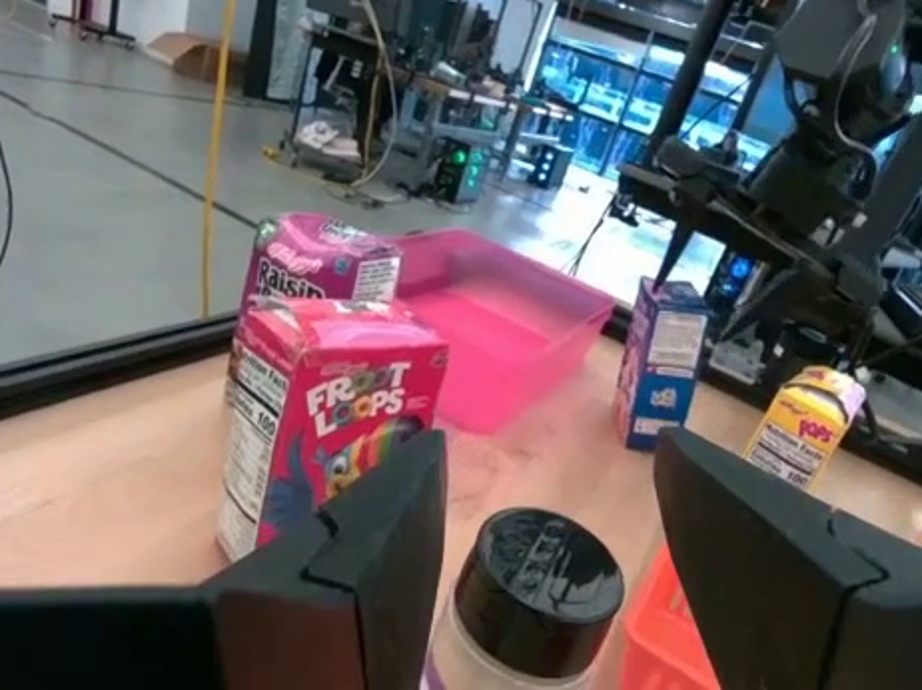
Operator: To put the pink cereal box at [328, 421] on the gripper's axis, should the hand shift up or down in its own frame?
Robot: Down.
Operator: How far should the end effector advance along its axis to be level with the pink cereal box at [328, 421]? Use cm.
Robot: Approx. 12.7 centimetres.
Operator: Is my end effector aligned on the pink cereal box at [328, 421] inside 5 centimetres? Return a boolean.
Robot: false
